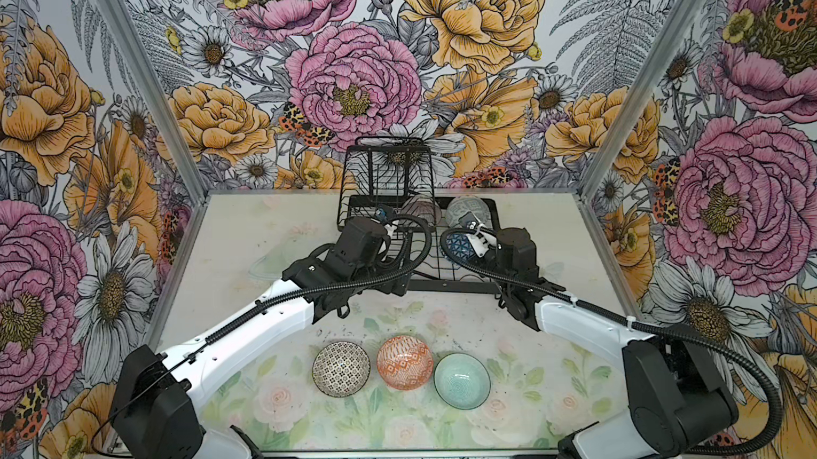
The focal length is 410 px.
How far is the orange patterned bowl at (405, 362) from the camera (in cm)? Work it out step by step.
Physical size: about 11.8 cm
Edge pixels: (385, 382), (425, 342)
Size in the image = sqrt((425 - 385)^2 + (382 - 342)^2) = 57 px
Depth = focal length * physical size / size in the image = 410 * 11.8 / 57 = 84.9 cm
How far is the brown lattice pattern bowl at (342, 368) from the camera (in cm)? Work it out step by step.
Physical size: about 11.9 cm
Edge pixels: (321, 389), (362, 348)
Size in the image = sqrt((362 - 321)^2 + (389 - 348)^2) = 58 px
Depth = focal length * physical size / size in the image = 410 * 11.9 / 58 = 84.1 cm
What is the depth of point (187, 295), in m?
1.019
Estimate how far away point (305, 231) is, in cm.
114.9
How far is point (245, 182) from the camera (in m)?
1.253
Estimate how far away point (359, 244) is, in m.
0.585
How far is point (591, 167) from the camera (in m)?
1.204
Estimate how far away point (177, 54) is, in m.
0.947
